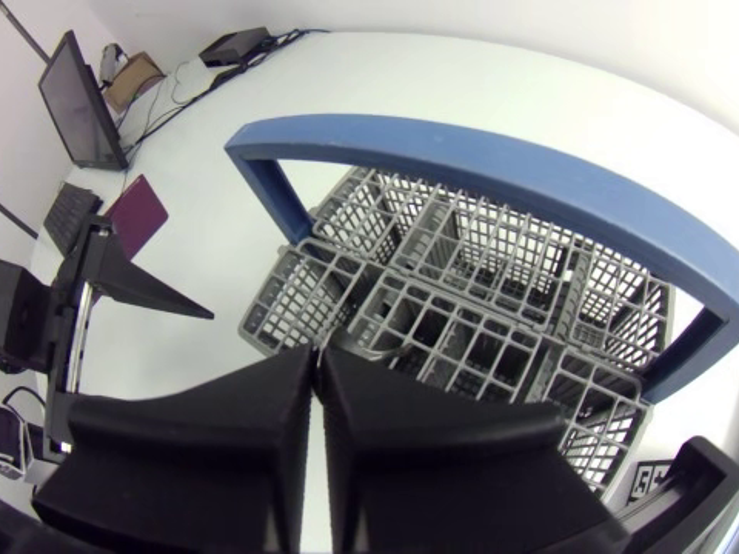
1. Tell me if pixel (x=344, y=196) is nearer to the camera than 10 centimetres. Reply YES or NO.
NO
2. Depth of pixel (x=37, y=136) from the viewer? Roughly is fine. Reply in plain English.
Approximately 137 centimetres.
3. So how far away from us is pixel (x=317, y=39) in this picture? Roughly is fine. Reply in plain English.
The depth is 67 centimetres.
